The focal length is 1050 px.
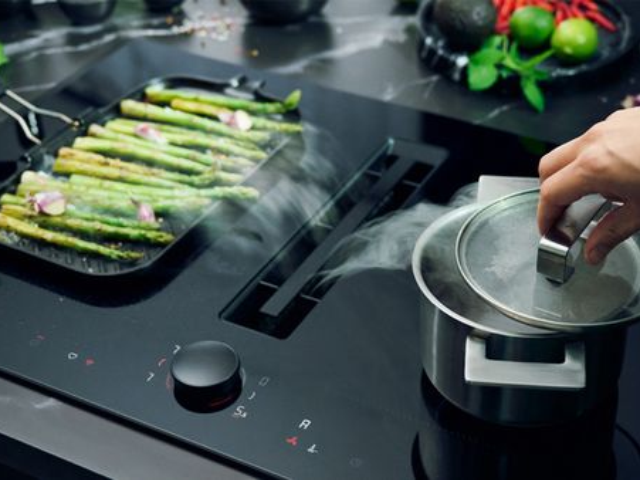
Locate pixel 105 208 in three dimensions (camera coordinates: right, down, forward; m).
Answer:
(-0.28, -0.04, 1.35)

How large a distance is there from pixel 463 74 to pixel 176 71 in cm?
45

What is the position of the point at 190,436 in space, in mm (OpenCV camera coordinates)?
(-126, 192, 1027)

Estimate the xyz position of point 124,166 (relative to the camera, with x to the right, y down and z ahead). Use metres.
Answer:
(-0.26, -0.10, 1.41)

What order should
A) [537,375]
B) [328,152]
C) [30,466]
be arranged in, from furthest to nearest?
[328,152] > [30,466] > [537,375]

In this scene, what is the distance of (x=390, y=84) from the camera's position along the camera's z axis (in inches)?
65.7

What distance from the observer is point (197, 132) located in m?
1.50

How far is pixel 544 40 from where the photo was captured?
164 centimetres

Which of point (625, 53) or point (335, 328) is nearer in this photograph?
point (335, 328)

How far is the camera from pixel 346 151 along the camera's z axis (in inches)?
57.9

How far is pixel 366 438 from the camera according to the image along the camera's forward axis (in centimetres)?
103

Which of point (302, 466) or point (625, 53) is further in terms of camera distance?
point (625, 53)

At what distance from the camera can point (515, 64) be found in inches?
63.1

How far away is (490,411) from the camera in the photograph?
3.24 ft

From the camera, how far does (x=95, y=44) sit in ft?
6.01

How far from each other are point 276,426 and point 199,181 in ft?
1.49

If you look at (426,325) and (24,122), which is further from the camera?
(24,122)

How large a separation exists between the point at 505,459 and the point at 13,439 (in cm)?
49

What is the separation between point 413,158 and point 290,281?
318 mm

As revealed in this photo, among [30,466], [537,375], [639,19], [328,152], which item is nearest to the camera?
[537,375]

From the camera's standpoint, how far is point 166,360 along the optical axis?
44.2 inches

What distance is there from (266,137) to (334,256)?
11.0 inches

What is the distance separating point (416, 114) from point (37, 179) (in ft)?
1.78
